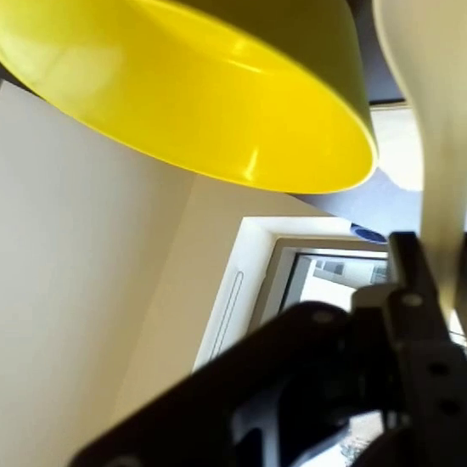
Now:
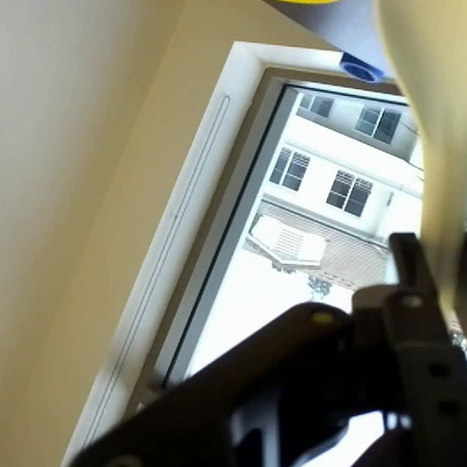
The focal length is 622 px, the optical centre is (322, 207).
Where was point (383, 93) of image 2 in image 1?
hidden
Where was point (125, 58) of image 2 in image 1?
[136, 244]
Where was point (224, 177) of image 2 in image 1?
hidden
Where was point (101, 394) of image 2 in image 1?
out of view
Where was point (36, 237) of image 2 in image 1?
[48, 443]
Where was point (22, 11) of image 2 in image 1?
[35, 212]
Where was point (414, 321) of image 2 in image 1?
on the gripper
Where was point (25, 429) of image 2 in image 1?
out of view
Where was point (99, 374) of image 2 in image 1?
out of view
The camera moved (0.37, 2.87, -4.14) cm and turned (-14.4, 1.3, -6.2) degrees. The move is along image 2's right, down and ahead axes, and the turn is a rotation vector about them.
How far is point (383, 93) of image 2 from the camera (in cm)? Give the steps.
Same point in image 1: hidden, so can't triangulate
Depth by eye ≈ 143.8 cm
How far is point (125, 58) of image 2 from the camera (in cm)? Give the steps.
Same point in image 1: (136, 244)
Lens distortion: small
Without the rotation = (136, 244) rotated by (14.4, -1.3, 6.2) degrees = (122, 64)
Shift in y = 64 - 58 = 6 px, too small to triangulate
Depth by eye ≈ 177.8 cm
